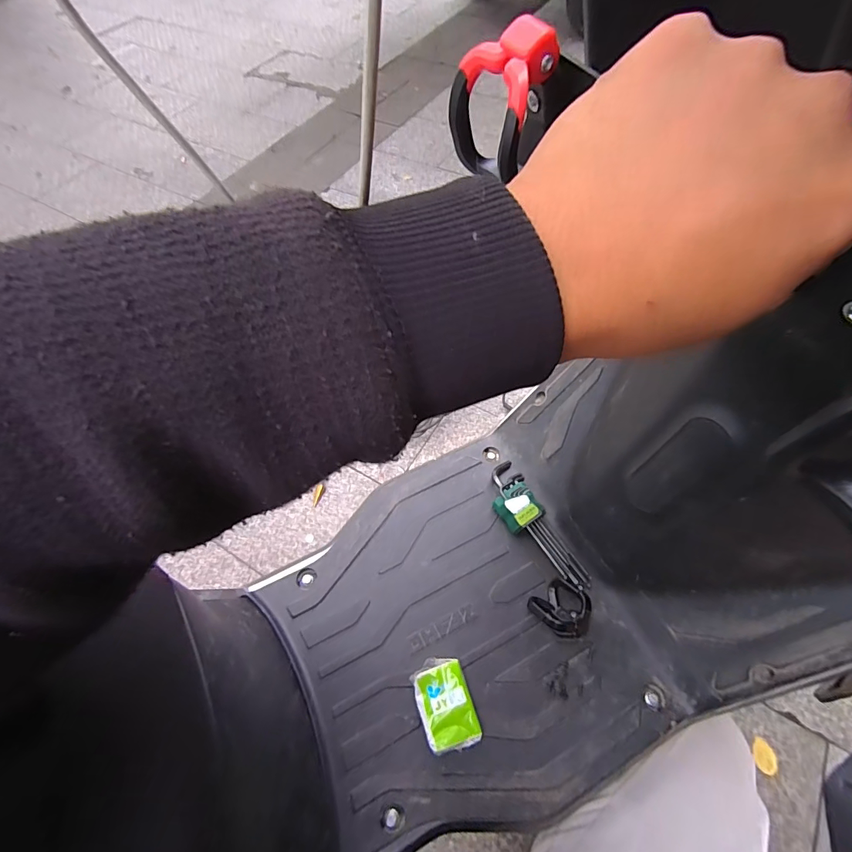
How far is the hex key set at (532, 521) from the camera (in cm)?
57.4
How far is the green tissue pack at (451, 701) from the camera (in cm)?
47.1
